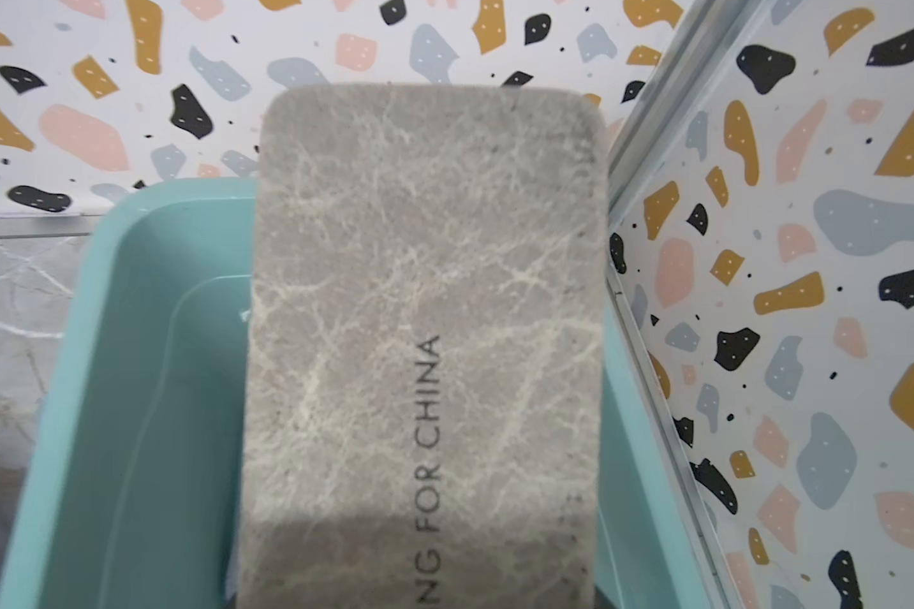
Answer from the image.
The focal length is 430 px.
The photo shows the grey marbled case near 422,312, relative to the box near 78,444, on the right.
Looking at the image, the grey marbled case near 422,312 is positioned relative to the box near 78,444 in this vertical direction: up.
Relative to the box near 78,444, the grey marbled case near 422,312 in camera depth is closer.
